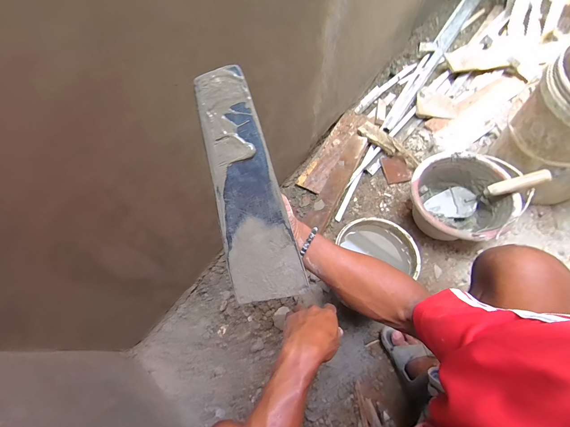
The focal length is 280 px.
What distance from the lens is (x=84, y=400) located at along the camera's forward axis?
16.87 inches

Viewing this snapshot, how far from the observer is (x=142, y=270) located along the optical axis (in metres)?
0.534

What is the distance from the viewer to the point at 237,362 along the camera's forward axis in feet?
2.207

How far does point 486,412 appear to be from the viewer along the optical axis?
23.1cm

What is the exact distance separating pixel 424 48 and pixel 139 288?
126.2 cm

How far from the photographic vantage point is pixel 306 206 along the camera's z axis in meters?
0.857

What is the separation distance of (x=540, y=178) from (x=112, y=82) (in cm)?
83.8

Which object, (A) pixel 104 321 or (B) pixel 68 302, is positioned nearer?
(B) pixel 68 302

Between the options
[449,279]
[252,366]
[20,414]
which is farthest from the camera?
[449,279]

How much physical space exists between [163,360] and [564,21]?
1942mm

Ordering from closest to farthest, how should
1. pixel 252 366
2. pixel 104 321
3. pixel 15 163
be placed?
pixel 15 163 < pixel 104 321 < pixel 252 366

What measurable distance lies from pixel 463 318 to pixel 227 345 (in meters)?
0.561

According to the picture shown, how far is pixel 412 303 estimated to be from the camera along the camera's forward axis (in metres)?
0.400

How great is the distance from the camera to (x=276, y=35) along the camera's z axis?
503 mm

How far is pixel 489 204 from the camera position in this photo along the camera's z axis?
736mm

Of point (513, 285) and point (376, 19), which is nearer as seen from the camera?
point (513, 285)

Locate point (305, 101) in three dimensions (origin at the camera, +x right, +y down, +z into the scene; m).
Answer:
(0.054, -0.292, 0.716)

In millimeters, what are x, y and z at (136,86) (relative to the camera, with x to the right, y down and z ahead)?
(-182, -155, 337)

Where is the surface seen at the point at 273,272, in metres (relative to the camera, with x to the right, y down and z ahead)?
(-0.016, 0.080, 0.370)

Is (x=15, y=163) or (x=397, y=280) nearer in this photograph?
(x=15, y=163)

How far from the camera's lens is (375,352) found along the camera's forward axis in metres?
0.674

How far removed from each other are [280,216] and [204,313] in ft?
1.658

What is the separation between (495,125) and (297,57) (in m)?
0.772
